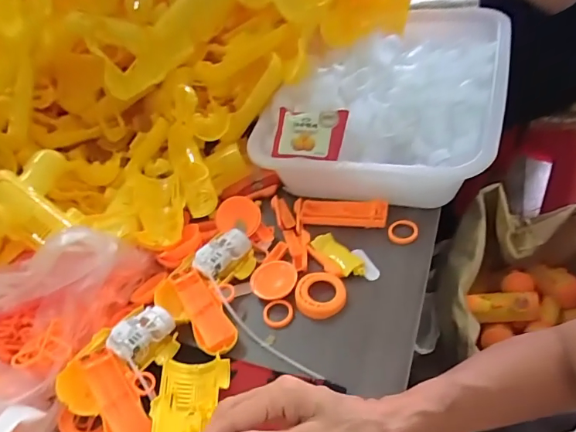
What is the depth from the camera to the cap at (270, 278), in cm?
51.6
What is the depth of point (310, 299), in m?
0.487
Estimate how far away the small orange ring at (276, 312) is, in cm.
49.9
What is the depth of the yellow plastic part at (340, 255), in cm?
52.4
